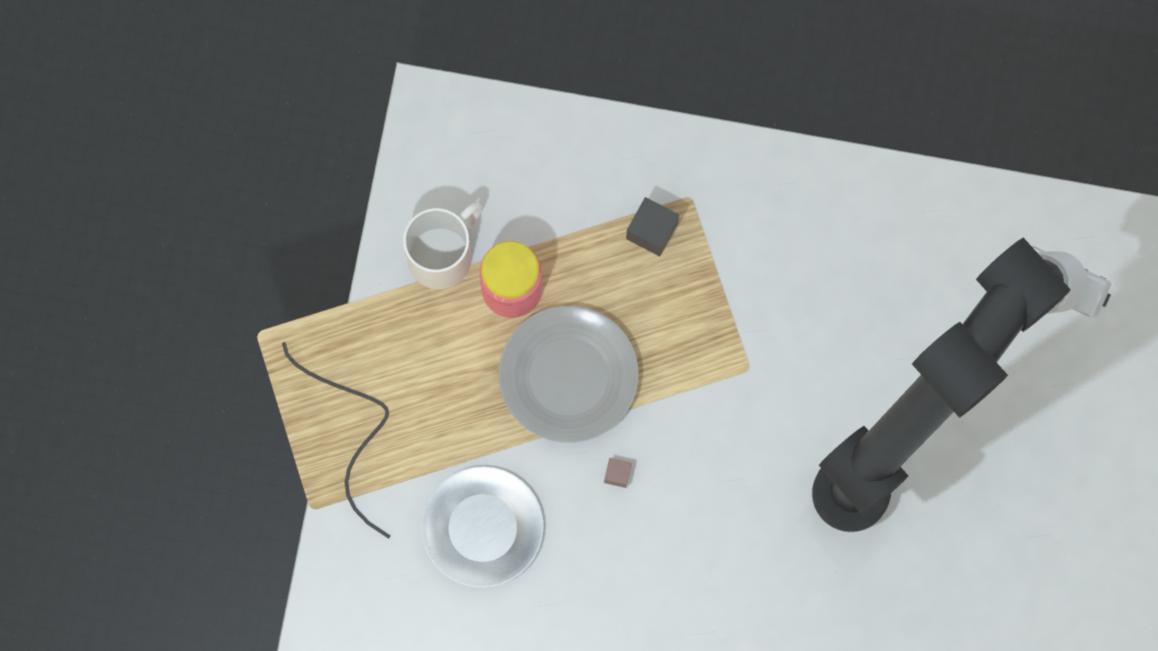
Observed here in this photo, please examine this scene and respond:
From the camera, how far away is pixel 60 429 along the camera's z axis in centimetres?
439.2

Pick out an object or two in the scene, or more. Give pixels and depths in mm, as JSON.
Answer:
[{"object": "plate", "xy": [568, 373], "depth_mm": 3773}]

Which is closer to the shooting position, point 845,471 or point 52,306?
point 845,471

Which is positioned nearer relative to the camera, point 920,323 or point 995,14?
point 920,323

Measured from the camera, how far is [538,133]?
3.844 meters

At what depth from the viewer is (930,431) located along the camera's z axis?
3.420 m

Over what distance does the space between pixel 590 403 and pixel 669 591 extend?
0.831ft

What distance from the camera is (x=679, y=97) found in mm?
4497

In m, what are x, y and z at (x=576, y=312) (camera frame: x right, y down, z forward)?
(-0.003, -0.016, 3.773)

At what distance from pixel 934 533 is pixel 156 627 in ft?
3.981

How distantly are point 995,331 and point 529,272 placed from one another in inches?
24.78

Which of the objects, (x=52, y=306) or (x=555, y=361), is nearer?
(x=555, y=361)

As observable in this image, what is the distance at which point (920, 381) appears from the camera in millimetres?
3373

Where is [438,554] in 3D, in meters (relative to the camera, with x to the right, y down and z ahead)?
(-0.173, 0.282, 3.718)

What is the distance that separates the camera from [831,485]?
3.689 m

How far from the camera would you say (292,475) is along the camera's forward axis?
172.36 inches

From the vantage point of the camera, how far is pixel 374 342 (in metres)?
3.785

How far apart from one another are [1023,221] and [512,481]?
0.725 m
